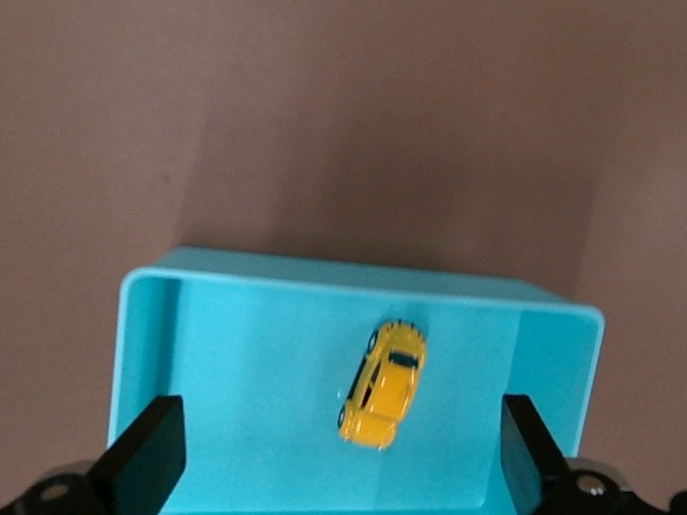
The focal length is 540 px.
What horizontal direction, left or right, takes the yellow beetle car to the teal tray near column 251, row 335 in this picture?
left
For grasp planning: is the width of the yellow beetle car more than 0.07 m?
nope
